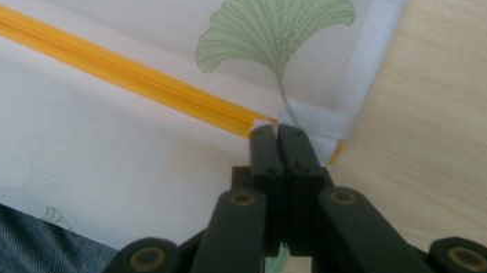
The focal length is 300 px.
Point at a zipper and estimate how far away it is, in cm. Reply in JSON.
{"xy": [131, 76], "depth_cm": 12.2}
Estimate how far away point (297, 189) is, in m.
0.075
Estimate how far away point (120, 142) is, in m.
0.132
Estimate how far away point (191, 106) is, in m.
0.123
